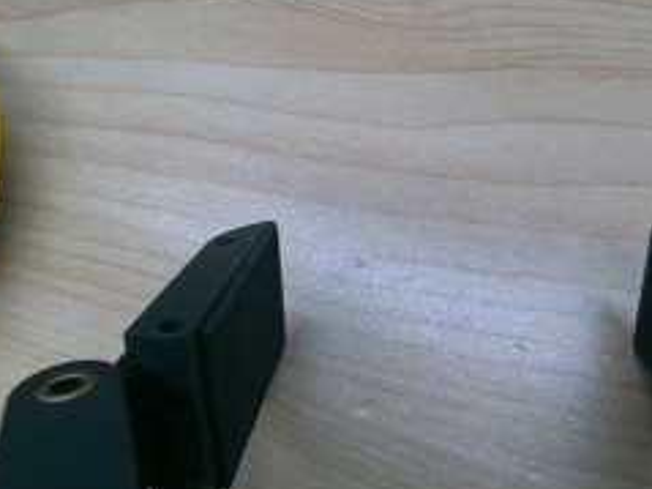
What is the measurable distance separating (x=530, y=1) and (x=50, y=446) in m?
0.141

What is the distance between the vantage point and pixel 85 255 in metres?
0.124

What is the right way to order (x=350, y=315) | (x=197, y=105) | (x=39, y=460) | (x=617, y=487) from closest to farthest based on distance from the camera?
(x=39, y=460) < (x=617, y=487) < (x=350, y=315) < (x=197, y=105)

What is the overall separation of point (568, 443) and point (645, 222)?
4.8 cm

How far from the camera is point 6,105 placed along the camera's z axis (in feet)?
0.474

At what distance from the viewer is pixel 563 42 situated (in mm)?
138

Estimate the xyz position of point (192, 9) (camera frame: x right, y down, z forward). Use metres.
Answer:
(-0.032, -0.058, 0.154)

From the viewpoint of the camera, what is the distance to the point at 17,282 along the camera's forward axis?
12.3 cm

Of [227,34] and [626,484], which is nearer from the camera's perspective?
[626,484]

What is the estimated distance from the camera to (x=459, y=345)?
0.347 feet

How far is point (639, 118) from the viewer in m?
0.125

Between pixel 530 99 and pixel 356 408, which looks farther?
pixel 530 99

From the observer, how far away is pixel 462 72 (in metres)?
0.136

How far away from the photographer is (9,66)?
150 millimetres

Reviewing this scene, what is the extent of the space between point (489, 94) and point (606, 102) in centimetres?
2.7

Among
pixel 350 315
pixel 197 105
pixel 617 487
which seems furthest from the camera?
pixel 197 105

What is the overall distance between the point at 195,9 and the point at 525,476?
0.429ft

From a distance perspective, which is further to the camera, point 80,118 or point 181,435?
point 80,118

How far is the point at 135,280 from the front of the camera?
0.120m

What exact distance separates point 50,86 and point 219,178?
50mm

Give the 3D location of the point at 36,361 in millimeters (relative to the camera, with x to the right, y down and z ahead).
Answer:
(-51, 21, 115)

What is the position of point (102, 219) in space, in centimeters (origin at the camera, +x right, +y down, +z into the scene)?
(-4.4, -0.5, 12.7)

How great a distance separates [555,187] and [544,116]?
0.76 inches
